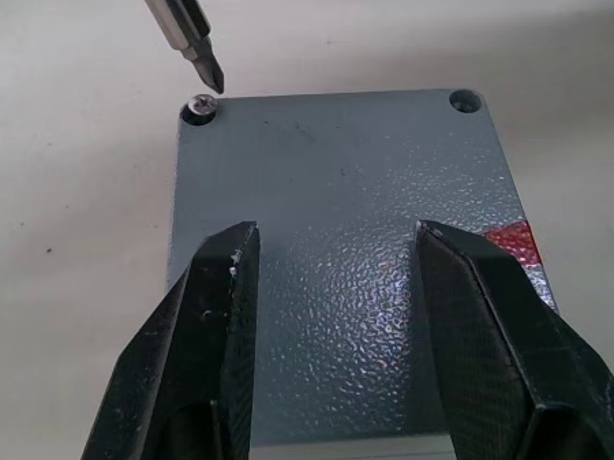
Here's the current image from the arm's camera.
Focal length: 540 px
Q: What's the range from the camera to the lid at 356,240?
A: 4.2 in
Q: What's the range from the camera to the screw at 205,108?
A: 4.7 in
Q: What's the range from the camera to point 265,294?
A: 4.0 in
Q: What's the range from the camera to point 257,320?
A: 3.9 in
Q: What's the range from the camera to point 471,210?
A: 4.4 in
